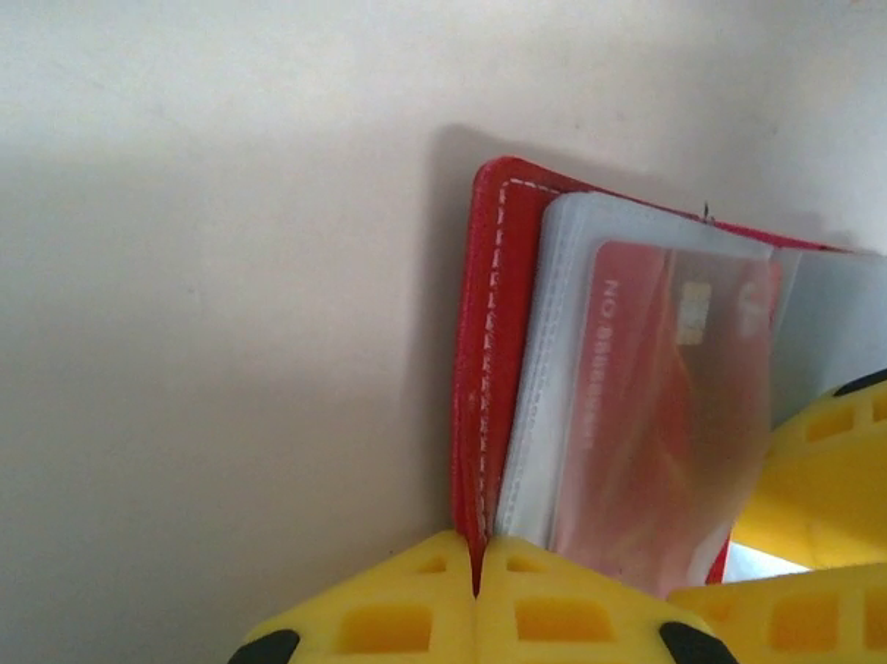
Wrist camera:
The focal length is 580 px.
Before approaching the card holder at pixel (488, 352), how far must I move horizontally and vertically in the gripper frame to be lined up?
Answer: right: 0.001 m / up: 0.036 m
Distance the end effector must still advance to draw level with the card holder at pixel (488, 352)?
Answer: 0.006 m
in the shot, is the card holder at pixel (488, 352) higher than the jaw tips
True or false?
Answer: true
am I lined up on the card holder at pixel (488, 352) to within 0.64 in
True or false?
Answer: false
